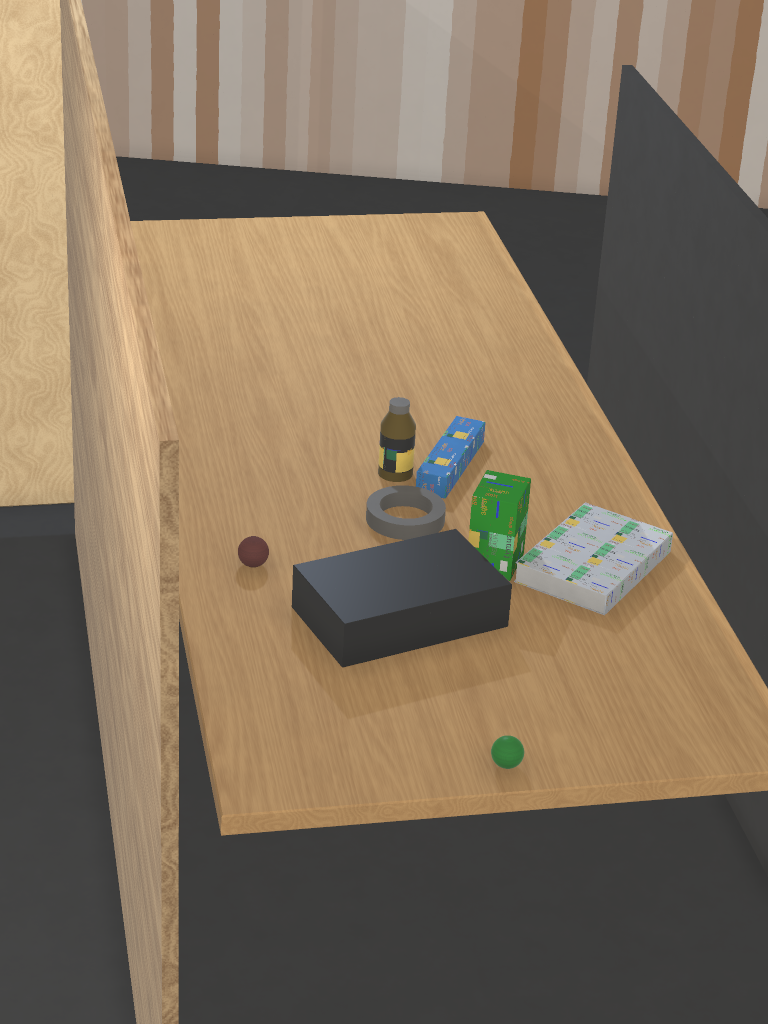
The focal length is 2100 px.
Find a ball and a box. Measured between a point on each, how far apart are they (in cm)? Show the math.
Ball: pixel (507, 752), depth: about 248.5 cm
Box: pixel (400, 597), depth: about 270.0 cm
Offset across the image: about 21.5 cm
Depth offset = 270.0 - 248.5 = 21.5 cm
Straight-line distance = sqrt(offset across the image^2 + depth offset^2) = sqrt(21.5^2 + 21.5^2) = 30.4 cm
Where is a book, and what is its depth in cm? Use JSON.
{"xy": [593, 558], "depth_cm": 287.6}
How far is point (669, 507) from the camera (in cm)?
379.9
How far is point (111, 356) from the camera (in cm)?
280.7
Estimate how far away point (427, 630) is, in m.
2.71
